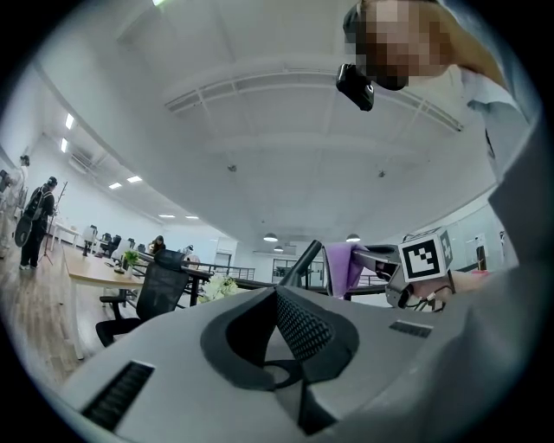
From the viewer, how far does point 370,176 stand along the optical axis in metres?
2.964

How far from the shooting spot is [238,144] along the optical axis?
2595mm

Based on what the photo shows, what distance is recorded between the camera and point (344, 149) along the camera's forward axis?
2.444 metres

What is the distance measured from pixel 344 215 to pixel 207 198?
4884 mm

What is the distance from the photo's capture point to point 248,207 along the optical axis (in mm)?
5157

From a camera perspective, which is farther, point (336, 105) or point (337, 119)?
point (337, 119)

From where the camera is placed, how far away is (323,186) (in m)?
3.659

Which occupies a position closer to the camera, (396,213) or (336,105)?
(336,105)

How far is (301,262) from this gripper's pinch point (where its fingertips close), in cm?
36.8

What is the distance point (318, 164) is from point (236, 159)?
200.4 centimetres

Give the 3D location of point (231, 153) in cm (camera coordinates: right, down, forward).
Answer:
(-109.5, -161.7, 283.3)

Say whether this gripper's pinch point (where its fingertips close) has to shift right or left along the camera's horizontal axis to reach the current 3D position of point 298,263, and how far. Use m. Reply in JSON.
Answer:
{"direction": "right", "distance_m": 0.067}

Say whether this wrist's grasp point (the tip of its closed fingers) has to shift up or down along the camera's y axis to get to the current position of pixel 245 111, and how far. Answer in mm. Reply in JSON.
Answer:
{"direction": "up", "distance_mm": 2029}

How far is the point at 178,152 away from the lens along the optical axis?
80.59 inches

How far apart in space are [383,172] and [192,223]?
720.9cm

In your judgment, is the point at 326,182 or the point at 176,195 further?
the point at 326,182

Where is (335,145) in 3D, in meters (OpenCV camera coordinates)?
(1.222, -1.595, 2.413)

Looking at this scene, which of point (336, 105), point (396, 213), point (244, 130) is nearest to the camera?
point (336, 105)

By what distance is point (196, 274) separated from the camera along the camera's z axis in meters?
1.086

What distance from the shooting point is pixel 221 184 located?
3510mm

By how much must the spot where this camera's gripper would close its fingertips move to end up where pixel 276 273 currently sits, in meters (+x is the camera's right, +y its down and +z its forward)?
(-0.057, 2.735, 6.527)

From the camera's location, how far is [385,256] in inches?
8.01

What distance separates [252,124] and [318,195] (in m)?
2.856

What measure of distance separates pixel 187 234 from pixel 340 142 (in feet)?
22.365

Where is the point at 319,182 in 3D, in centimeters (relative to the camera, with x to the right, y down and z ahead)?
(120.0, -108.5, 354.0)

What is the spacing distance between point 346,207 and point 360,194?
2.740 feet

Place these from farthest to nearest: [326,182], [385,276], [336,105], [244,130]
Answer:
[326,182]
[244,130]
[336,105]
[385,276]
